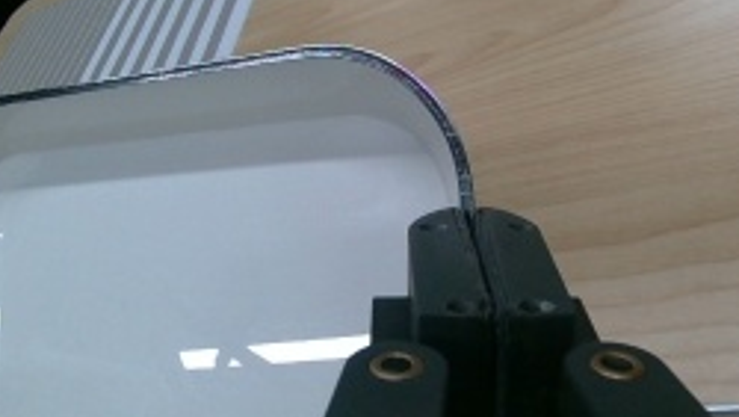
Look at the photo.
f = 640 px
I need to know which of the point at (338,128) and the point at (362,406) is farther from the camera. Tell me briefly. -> Looks like the point at (338,128).
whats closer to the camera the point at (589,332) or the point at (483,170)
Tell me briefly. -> That would be the point at (589,332).
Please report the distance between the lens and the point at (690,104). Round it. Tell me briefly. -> Somewhere near 0.21 m.
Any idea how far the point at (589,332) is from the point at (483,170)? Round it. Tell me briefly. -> Estimated: 0.16 m.
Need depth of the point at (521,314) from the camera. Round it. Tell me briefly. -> Estimated at 0.07 m.
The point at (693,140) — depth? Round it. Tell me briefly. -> It's about 0.20 m away.
